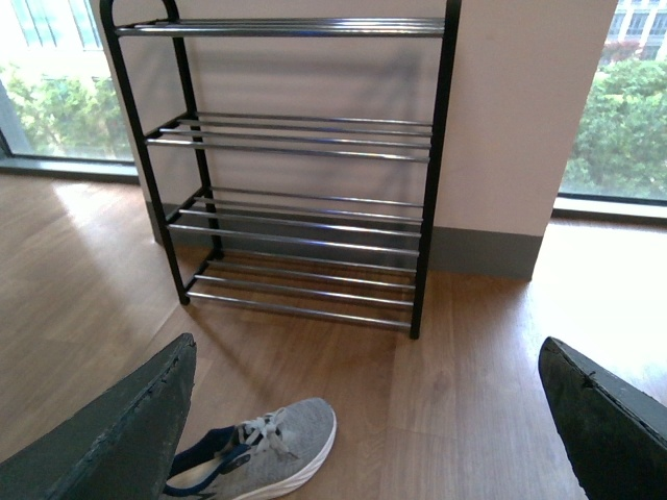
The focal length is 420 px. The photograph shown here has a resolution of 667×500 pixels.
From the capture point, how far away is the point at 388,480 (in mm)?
570

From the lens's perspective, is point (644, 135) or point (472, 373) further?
point (644, 135)

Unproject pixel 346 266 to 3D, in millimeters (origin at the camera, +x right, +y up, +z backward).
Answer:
(30, -26, -983)

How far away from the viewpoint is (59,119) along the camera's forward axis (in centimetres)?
146.4

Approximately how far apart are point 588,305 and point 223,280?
774mm

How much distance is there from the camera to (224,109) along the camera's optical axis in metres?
0.843

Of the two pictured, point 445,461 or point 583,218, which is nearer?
point 445,461

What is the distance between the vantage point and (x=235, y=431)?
0.548 metres

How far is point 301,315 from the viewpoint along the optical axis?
85.2 centimetres

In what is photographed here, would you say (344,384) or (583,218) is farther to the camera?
(583,218)

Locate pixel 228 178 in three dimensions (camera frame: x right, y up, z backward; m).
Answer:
(-0.241, 0.175, -0.952)

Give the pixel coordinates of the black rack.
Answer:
(303, 177)

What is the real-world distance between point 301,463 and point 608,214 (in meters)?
1.045

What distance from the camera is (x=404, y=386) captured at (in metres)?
0.699

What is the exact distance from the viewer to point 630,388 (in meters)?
0.077

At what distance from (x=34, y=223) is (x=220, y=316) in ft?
2.471

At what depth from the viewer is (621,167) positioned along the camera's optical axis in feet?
3.630

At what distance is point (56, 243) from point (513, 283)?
45.76 inches
